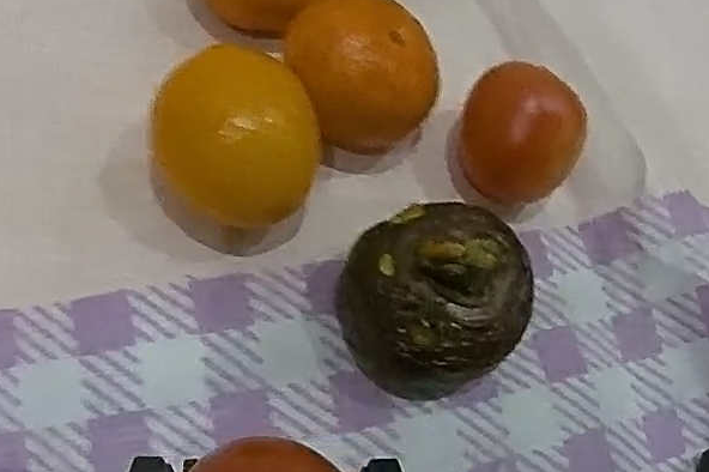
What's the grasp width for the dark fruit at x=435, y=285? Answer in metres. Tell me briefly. Just about 0.042m.
